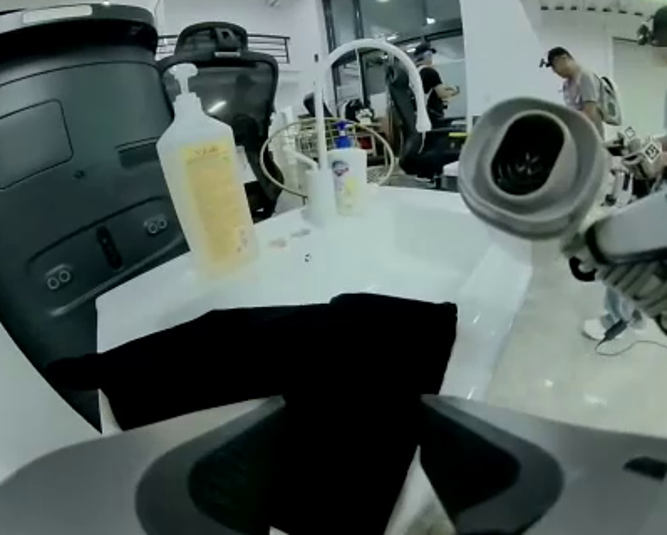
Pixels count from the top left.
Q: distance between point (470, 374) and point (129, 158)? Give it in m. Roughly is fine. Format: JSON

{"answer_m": 0.68}

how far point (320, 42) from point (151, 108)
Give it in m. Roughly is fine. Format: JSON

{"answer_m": 6.75}

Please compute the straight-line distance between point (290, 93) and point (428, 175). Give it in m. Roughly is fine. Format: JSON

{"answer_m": 5.71}

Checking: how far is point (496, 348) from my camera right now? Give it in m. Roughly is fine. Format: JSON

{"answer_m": 0.20}

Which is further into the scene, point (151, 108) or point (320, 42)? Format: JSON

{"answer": "point (320, 42)"}

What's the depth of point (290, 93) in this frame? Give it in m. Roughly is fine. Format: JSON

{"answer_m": 5.76}

